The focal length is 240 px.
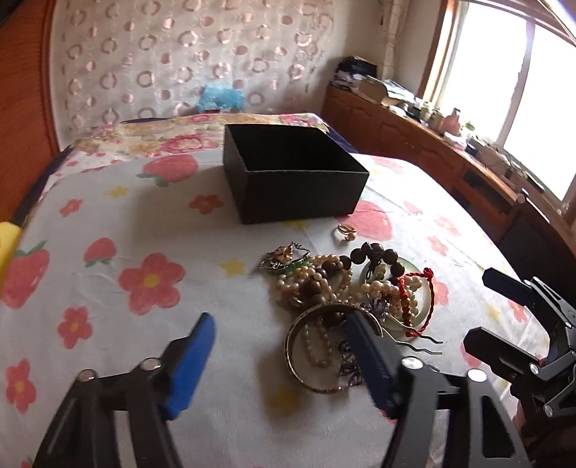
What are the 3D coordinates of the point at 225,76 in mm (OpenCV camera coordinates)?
(-507, -1336, 1664)

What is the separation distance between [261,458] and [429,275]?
0.641ft

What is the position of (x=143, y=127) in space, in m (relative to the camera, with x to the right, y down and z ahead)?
(-0.770, -0.596, 1.044)

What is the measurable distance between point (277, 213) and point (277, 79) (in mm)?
2063

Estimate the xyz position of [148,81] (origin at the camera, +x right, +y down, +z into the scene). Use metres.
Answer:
(-1.075, -1.241, 1.392)

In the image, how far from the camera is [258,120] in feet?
4.169

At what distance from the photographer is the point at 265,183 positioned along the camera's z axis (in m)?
0.198

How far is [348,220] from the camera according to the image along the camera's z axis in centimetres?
26.1

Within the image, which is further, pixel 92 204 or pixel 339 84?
pixel 339 84

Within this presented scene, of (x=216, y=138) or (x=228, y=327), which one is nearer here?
(x=228, y=327)

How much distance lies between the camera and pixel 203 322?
0.096 meters

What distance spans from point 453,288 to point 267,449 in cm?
23.8

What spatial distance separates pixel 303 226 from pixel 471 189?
1.279 metres

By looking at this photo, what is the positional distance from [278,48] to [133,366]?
2225 millimetres

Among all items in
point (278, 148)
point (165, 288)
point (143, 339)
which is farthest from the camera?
point (278, 148)

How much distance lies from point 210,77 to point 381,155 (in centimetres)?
149.0

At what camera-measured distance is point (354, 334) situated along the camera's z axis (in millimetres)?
98

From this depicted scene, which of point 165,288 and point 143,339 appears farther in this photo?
point 165,288

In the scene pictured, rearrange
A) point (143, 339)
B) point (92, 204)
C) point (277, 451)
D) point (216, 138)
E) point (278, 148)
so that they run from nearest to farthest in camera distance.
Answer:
point (277, 451) < point (143, 339) < point (92, 204) < point (278, 148) < point (216, 138)

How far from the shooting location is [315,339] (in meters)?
0.154

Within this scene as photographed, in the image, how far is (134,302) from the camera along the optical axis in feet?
0.474

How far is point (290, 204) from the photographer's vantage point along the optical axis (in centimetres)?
22.5

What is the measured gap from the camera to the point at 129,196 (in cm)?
22.8
